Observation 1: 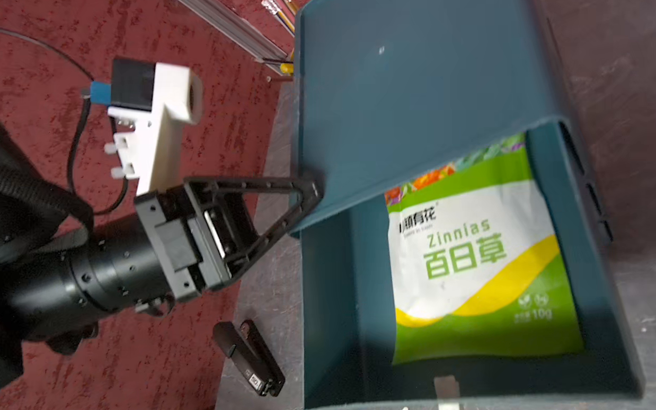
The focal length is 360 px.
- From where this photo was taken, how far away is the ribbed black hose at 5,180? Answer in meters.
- 0.228 meters
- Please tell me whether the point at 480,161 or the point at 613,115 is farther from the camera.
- the point at 613,115
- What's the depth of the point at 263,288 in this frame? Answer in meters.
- 0.669 meters
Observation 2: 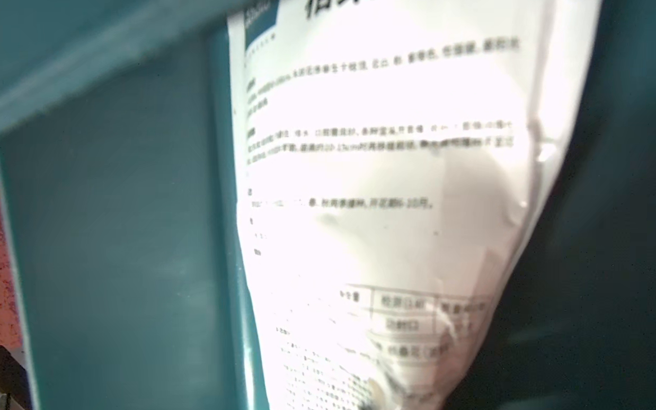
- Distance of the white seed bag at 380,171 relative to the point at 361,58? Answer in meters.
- 0.023 meters
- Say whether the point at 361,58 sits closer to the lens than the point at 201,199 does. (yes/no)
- yes
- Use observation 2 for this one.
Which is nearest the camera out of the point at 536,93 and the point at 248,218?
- the point at 536,93
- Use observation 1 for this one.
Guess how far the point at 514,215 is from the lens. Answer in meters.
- 0.203 meters
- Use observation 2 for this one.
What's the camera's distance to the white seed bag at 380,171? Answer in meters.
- 0.082 meters
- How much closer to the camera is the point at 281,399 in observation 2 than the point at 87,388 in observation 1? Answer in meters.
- 0.488 meters
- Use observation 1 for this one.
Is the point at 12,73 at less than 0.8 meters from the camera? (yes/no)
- yes
